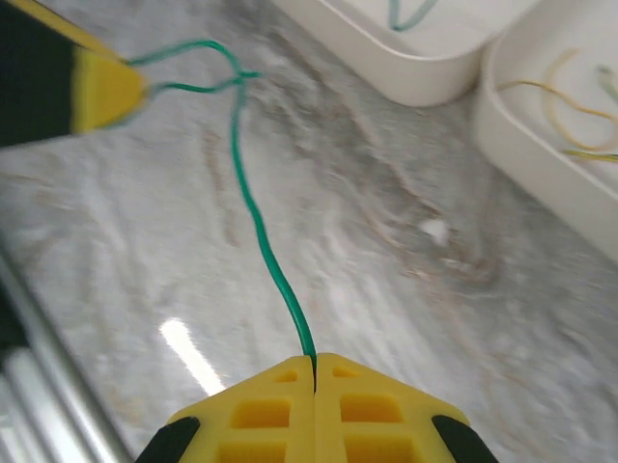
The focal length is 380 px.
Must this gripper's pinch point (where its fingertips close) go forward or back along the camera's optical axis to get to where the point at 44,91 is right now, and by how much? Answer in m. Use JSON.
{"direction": "forward", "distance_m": 0.051}

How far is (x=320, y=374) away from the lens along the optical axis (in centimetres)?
7.9

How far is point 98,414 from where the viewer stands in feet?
0.991

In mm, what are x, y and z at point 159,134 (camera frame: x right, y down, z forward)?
(-145, -94, 362)

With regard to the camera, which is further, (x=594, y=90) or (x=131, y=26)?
(x=131, y=26)

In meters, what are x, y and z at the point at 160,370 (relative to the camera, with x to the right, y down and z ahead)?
(-0.121, 0.112, 0.303)

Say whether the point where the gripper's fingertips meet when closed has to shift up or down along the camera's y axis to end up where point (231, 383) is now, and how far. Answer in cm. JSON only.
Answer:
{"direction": "down", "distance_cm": 8.2}

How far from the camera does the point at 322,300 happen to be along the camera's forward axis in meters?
0.294

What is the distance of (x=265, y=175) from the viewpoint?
330 millimetres

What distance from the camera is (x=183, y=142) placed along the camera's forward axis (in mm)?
354

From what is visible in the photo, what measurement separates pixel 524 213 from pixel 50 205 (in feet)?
1.388

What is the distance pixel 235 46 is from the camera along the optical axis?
372 millimetres

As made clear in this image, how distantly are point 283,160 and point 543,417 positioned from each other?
271mm

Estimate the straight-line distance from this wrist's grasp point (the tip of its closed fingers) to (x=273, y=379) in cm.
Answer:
1.8

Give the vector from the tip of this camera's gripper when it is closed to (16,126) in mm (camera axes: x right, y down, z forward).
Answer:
(-115, -76, 52)

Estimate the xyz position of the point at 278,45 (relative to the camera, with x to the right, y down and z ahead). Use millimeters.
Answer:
(-31, -180, 363)

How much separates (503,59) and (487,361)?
215 millimetres

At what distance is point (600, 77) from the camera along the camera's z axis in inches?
11.61

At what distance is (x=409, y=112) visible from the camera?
0.321 m

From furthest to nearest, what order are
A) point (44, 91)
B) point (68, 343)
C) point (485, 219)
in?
point (68, 343) > point (485, 219) > point (44, 91)

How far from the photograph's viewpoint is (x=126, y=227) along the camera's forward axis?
13.48 inches

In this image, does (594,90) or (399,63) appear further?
(594,90)

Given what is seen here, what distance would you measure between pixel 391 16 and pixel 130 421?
414mm

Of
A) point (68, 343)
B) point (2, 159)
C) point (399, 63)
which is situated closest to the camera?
point (399, 63)

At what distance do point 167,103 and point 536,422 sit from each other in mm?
404

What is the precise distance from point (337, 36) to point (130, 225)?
9.52 inches

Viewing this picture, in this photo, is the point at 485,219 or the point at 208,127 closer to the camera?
the point at 485,219
